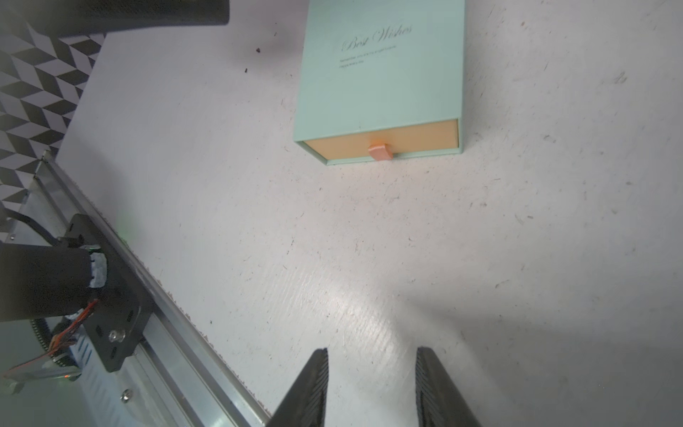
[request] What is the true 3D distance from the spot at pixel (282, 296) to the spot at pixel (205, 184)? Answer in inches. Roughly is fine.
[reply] 5 in
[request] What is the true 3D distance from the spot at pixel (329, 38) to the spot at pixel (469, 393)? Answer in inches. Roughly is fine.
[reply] 8 in
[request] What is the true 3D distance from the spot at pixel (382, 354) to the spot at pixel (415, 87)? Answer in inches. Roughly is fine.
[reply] 5 in
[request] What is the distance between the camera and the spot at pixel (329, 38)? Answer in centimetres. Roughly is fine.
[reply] 15 cm
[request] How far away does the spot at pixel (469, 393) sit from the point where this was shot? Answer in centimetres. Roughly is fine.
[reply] 11 cm
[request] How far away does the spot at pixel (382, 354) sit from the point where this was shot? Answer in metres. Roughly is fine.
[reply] 0.13 m
